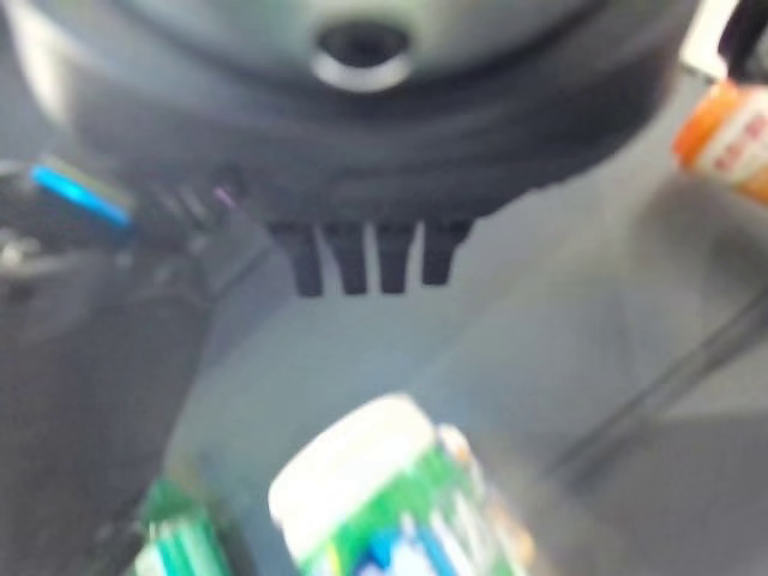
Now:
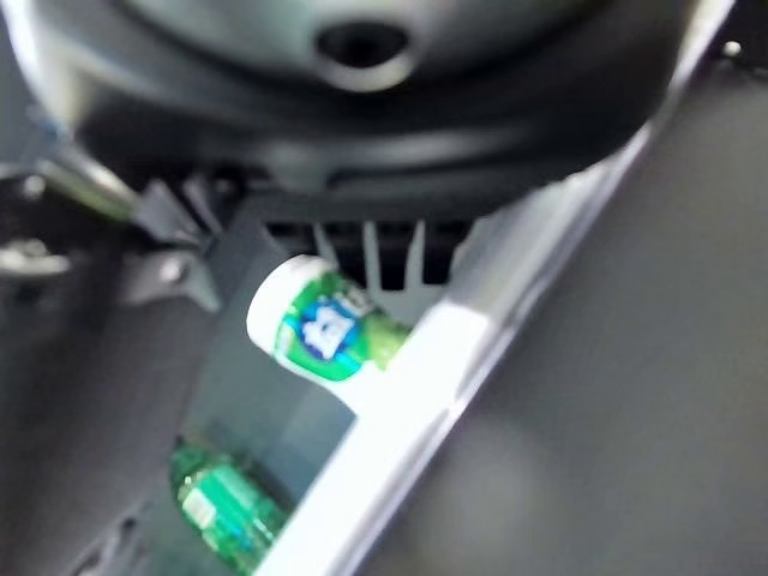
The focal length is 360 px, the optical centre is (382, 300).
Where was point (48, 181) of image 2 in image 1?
on the gripper
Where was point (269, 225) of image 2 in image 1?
on the gripper
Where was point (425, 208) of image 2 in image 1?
on the gripper
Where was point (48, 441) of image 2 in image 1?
on the gripper
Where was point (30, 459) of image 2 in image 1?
on the gripper
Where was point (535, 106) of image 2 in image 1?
on the gripper
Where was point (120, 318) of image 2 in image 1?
on the gripper
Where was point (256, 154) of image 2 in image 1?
on the gripper
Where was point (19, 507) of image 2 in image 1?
on the gripper
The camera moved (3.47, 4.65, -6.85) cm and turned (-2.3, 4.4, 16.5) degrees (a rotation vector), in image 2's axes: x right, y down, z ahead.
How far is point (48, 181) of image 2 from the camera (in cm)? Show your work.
In image 1: it moves with the camera, so can't triangulate
Depth by eye: about 5.9 cm
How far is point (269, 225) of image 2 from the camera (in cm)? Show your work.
In image 1: it moves with the camera, so can't triangulate
Depth by eye: about 10.2 cm
